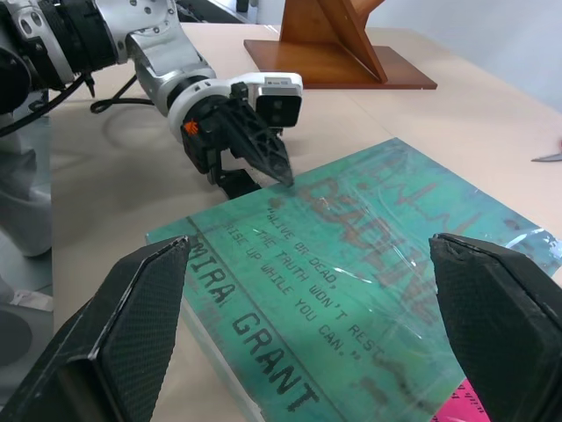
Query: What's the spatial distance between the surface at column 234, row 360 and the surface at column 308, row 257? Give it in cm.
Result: My estimate is 7.6 cm.
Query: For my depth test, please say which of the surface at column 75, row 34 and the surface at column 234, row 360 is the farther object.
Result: the surface at column 75, row 34
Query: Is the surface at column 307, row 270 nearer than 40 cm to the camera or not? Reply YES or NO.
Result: YES
